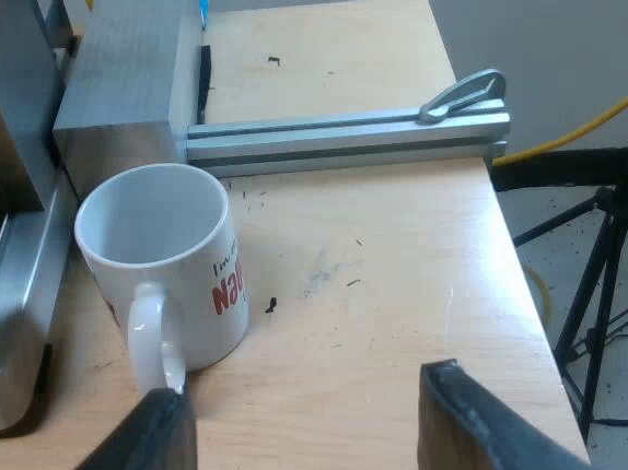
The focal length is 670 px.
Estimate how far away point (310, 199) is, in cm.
49.6
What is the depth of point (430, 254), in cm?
45.0
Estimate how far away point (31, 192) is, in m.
0.418
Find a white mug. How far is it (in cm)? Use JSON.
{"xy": [154, 228], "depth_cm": 40.9}
